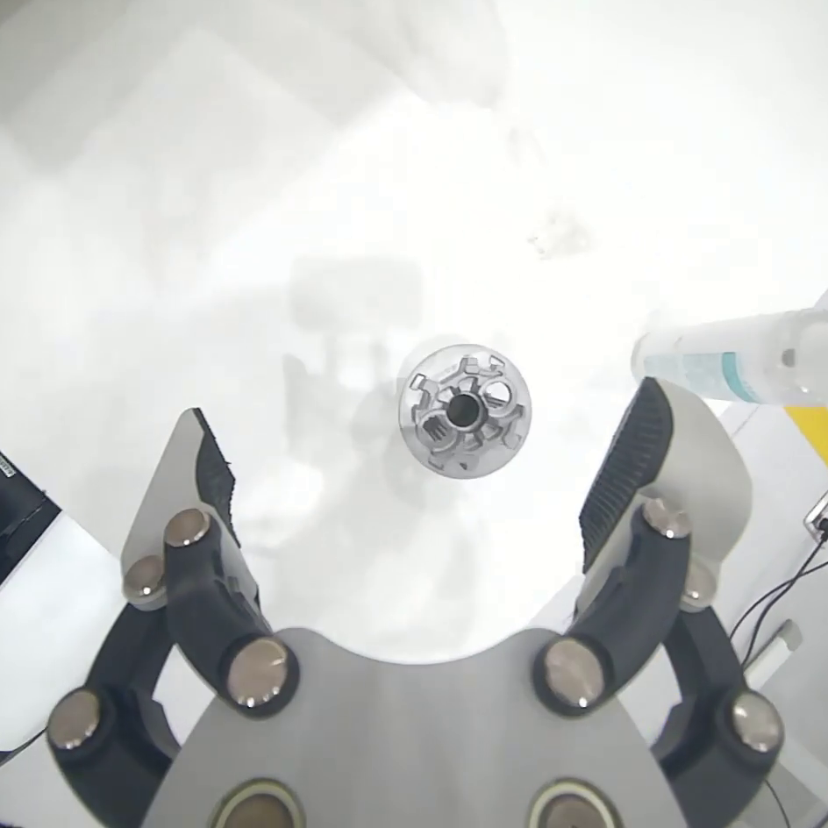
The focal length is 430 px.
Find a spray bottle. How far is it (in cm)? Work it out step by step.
Pixel: (775, 362)
Edge pixels: (794, 310), (804, 406)
Size in pixels = √((804 - 794)² + (406 - 310)²) = 97 px
Physical size ≈ 3.8 cm
Depth = focal length · physical size / size in pixels = 430 · 3.8 / 97 = 16.8 cm
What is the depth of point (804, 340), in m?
0.152
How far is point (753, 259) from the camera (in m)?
0.262
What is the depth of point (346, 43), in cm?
22.5
